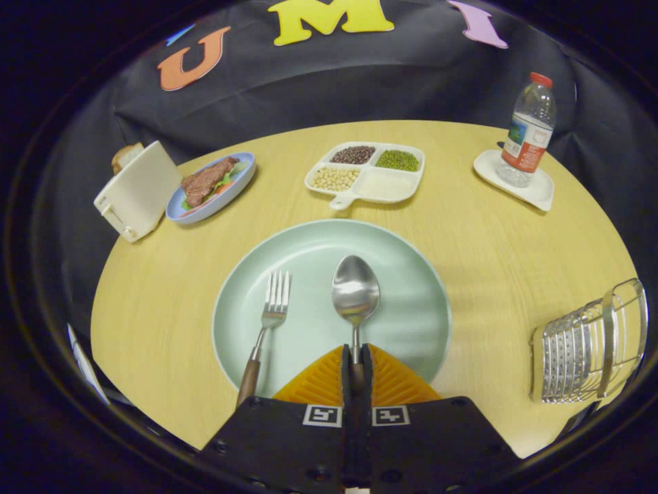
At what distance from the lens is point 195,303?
0.226m

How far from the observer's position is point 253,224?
0.967 ft

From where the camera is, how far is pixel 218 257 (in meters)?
0.268

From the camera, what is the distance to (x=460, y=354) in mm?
136

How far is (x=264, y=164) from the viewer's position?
0.413 metres

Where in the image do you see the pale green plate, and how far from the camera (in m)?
[399, 274], 0.189 m

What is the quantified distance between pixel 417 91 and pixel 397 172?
18.99 inches

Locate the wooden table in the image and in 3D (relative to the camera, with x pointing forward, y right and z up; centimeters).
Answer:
(502, 254), at (18.2, 18.3, -0.8)

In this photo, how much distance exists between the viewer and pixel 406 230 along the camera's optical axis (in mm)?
231

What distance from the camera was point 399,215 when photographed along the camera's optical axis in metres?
0.248

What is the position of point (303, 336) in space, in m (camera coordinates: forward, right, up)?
(0.175, -0.024, -0.087)

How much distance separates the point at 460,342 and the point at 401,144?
0.385 metres

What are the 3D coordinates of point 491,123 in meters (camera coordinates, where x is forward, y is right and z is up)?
(0.477, 0.523, 0.500)

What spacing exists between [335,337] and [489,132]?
61.2 cm

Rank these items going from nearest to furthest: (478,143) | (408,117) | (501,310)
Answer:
(501,310)
(478,143)
(408,117)

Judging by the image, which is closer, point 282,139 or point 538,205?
point 538,205

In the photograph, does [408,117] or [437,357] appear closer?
[437,357]

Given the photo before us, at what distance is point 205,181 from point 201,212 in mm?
94

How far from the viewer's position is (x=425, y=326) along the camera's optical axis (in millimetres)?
152
